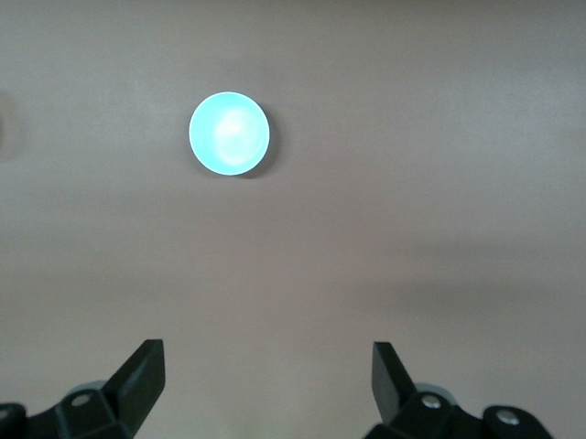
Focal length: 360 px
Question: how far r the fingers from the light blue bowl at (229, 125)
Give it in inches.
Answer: 17.7 inches

